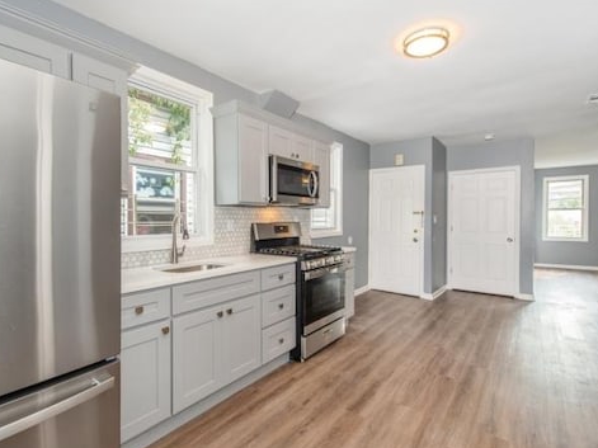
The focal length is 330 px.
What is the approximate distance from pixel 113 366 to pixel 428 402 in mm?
2066

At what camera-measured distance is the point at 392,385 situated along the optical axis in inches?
102

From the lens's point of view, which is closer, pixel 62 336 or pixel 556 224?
pixel 62 336

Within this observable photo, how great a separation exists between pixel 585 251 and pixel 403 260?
230 inches

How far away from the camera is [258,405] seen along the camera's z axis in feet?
7.52

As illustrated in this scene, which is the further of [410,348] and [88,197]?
[410,348]

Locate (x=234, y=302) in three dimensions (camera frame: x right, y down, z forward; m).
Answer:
(-0.47, 0.57, 2.36)

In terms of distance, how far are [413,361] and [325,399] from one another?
1057 mm

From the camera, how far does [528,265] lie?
17.3 feet

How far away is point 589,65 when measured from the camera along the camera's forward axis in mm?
2860

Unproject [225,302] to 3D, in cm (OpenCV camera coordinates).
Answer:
(-52, 55, 228)

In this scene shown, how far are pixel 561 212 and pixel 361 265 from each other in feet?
20.8

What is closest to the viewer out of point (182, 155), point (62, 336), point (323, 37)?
point (62, 336)

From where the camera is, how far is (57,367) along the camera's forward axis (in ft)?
4.05

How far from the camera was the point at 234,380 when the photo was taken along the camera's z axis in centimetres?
235

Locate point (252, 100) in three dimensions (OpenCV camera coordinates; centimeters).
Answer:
(-49, -128, 344)

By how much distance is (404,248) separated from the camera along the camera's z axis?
5494mm

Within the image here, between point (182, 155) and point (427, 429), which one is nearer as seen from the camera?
point (427, 429)

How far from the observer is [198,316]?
2.09m

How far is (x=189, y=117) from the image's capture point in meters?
2.95

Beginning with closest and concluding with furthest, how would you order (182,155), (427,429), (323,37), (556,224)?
(427,429) → (323,37) → (182,155) → (556,224)

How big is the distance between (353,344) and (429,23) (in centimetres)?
282

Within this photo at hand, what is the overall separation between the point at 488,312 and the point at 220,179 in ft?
13.1
